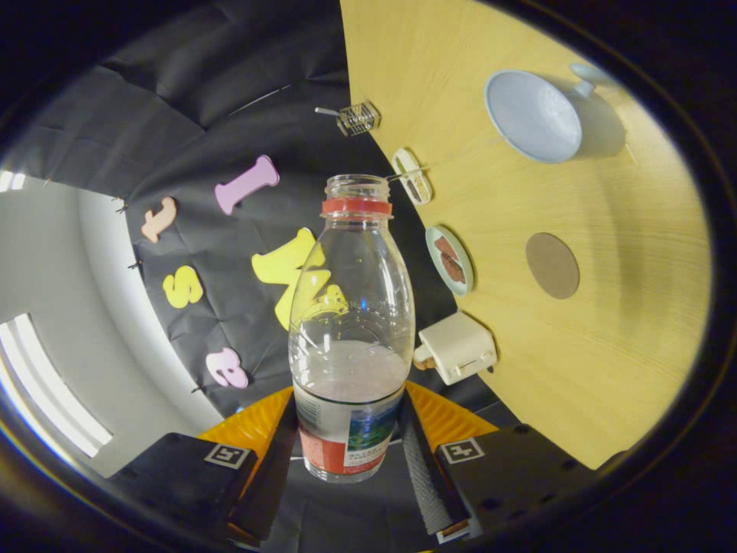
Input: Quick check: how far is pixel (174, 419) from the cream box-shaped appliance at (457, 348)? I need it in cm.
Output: 267.0 centimetres
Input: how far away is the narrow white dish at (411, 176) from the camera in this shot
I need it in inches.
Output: 22.0 inches
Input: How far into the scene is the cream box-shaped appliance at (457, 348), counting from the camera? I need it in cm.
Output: 54.7 centimetres
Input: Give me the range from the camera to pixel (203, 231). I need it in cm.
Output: 93.3 centimetres
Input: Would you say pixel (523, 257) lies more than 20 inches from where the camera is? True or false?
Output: False
